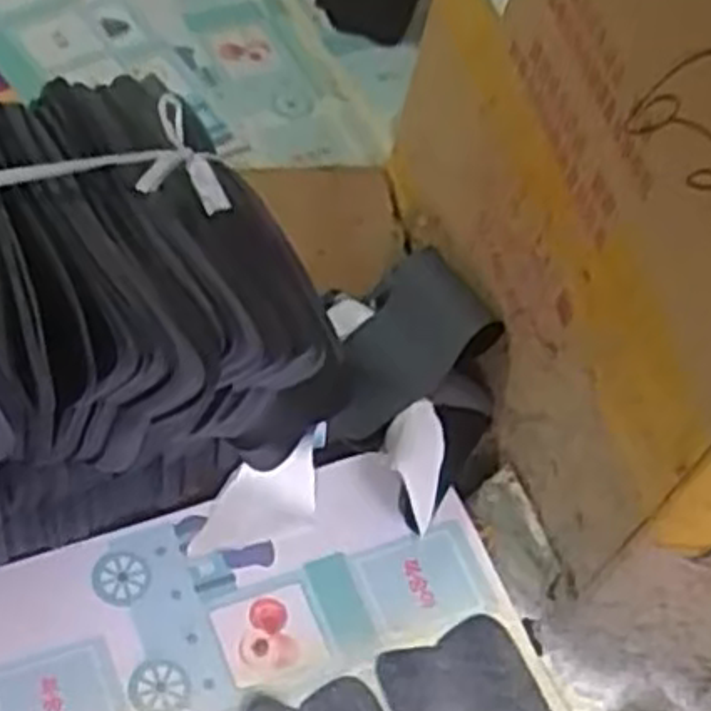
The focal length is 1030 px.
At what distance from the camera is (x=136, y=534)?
711 mm

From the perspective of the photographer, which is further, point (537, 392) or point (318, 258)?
point (318, 258)

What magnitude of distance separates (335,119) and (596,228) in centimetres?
44.7

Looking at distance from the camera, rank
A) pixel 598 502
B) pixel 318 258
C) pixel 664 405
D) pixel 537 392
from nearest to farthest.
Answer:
pixel 664 405
pixel 598 502
pixel 537 392
pixel 318 258

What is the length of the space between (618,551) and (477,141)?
34.2cm

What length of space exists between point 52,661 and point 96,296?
0.788 feet

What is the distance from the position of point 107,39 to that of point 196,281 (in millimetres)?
497

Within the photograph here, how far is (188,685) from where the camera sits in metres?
0.644

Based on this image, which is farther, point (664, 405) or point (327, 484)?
point (327, 484)

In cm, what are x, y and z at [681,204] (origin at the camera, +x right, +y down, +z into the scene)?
(16.0, -7.0, 56.2)

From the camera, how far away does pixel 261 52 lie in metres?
1.097

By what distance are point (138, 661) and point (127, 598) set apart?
0.049 m

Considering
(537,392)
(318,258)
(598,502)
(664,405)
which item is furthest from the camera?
(318,258)

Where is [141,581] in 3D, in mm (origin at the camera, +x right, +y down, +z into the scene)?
(-148, 156, 688)

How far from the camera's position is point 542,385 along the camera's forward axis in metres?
0.703

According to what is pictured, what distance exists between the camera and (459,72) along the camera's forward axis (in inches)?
33.37

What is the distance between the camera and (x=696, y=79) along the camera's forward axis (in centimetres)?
55.1

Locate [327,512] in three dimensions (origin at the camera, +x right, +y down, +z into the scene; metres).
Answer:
(-0.021, 0.112, 0.726)

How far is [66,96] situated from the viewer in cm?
70.2

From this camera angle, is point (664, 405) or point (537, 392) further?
point (537, 392)

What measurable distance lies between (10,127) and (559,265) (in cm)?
35.9

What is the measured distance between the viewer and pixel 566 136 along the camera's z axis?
0.702m

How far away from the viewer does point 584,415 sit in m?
0.649
